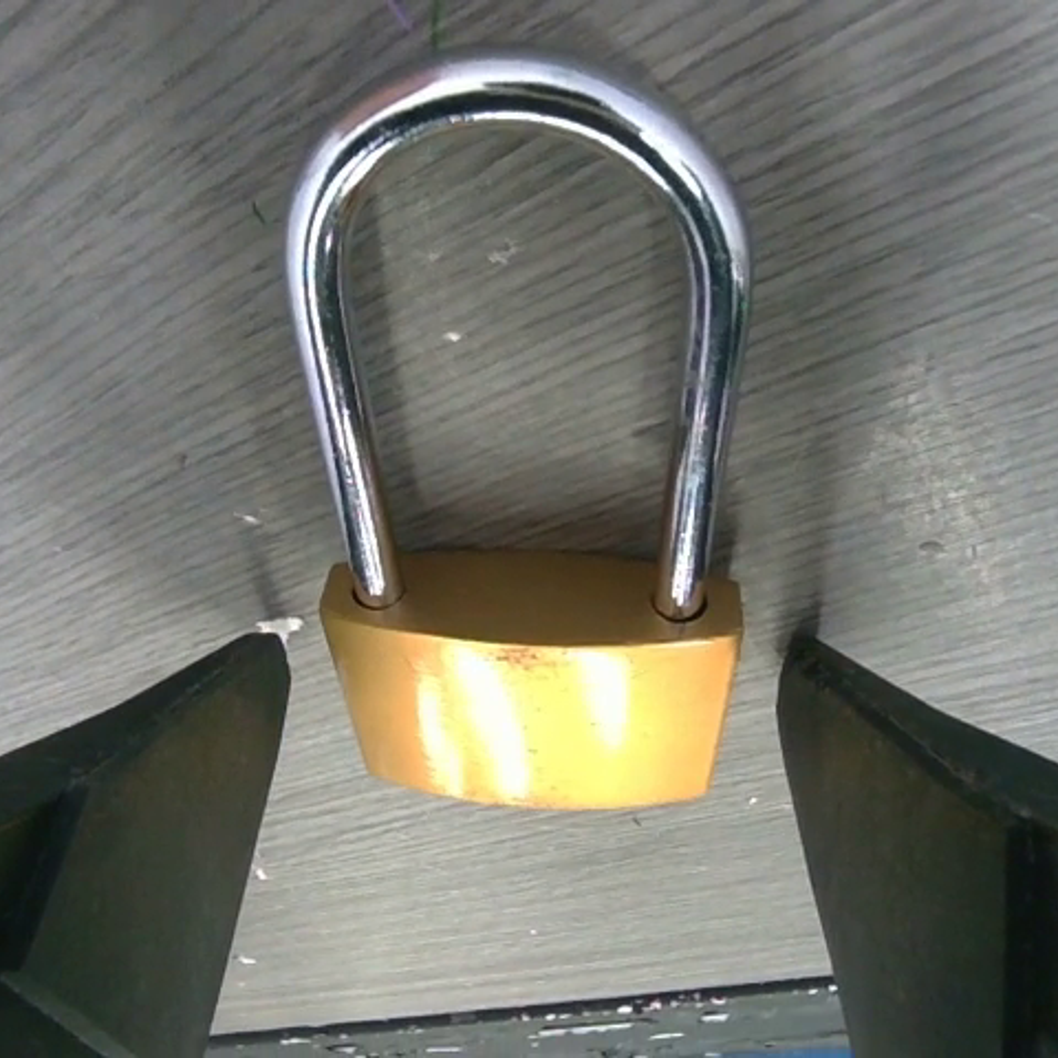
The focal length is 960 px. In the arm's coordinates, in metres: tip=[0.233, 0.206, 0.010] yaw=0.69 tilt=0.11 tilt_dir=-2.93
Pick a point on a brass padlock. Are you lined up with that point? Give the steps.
Brass padlock: pixel (532, 671)
Going straight down, the gripper lands at: (524, 656)
Error right in the picture ≈ 0.003 m
Error up in the picture ≈ 0.017 m
Picture right, in the arm's axes = (cos(yaw), sin(yaw)) = (cos(0.69), sin(0.69)) = (0.771, 0.637)
Picture up, in the arm's axes = (-sin(yaw), cos(yaw)) = (-0.637, 0.771)
Move = error right * picture right + error up * picture up = 0.003 * (0.771, 0.637) + 0.017 * (-0.637, 0.771) = (-0.009, 0.015) m
Goal = tip + move = (0.233, 0.206) + (-0.009, 0.015) = (0.224, 0.221) m
Length of the move = sqrt((-0.009)^2 + 0.015^2) = 0.017 m
Lined up (within 0.02 m)? 0.017 < 0.02, so yes
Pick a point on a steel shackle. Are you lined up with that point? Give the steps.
Steel shackle: pixel (532, 89)
Going straight down, the gripper lands at: (524, 656)
Error right in the picture ≈ 0.002 m
Error up in the picture ≈ 0.088 m
Picture right, in the arm's axes = (cos(yaw), sin(yaw)) = (cos(0.69), sin(0.69)) = (0.771, 0.637)
Picture up, in the arm's axes = (-sin(yaw), cos(yaw)) = (-0.637, 0.771)
Move = error right * picture right + error up * picture up = 0.002 * (0.771, 0.637) + 0.088 * (-0.637, 0.771) = (-0.055, 0.069) m
Goal = tip + move = (0.233, 0.206) + (-0.055, 0.069) = (0.178, 0.275) m
Length of the move = sqrt((-0.055)^2 + 0.069^2) = 0.088 m
Lined up (within 0.02 m)? 0.088 >= 0.02, so no
